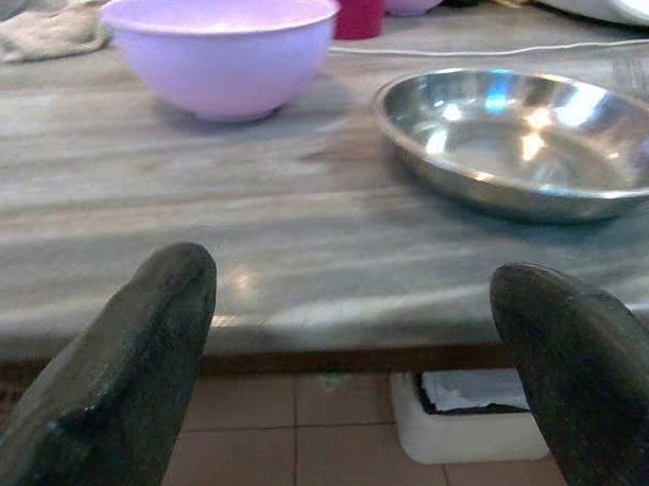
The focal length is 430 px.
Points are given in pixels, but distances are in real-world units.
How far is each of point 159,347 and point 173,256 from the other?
25 mm

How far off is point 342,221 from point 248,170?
0.067 meters

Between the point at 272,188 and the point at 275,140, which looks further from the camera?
the point at 275,140

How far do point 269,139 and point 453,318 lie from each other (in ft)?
0.519

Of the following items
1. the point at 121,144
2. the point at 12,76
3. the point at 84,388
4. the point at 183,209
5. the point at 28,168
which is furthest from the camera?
the point at 12,76

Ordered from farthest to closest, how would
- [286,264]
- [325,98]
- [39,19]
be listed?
[39,19], [325,98], [286,264]

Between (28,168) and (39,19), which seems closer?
(28,168)

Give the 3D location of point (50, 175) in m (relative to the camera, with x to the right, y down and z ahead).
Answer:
(-0.143, -0.035, 0.226)

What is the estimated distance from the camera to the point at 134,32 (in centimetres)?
21.8

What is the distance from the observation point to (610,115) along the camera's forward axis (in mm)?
242

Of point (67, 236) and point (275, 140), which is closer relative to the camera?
point (67, 236)

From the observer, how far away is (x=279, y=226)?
19.2 cm

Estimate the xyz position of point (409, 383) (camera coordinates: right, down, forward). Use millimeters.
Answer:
(139, 231, 707)

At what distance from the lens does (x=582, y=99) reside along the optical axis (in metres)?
0.251

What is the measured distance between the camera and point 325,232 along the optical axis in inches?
7.43

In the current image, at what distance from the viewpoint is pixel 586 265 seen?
0.174 meters

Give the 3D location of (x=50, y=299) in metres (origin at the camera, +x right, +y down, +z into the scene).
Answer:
(-0.099, 0.021, 0.157)

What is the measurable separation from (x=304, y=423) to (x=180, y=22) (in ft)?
2.421

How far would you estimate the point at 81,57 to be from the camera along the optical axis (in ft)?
1.269

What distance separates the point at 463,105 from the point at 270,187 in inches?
5.35

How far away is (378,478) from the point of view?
0.780 meters

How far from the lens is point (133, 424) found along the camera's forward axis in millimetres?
61

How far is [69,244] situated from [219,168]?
0.270 feet
